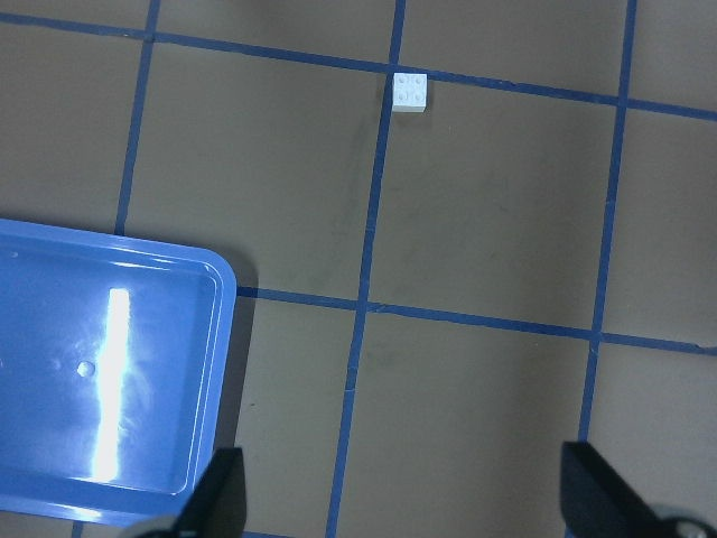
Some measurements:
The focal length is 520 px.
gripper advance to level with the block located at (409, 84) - 14.5 in
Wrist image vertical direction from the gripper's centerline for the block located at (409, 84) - Up
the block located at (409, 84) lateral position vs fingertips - Right 1.3 in
